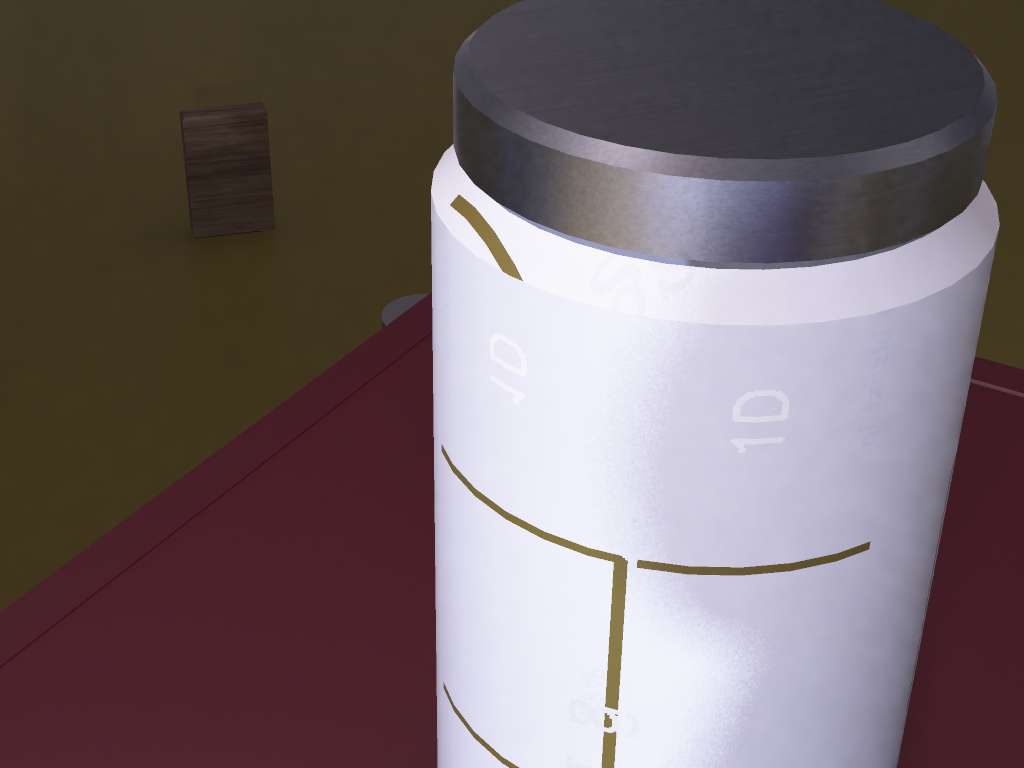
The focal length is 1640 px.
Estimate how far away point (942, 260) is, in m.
0.214
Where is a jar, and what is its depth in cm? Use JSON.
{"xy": [699, 377], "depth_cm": 20.8}
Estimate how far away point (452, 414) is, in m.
0.239
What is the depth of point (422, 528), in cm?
37.3
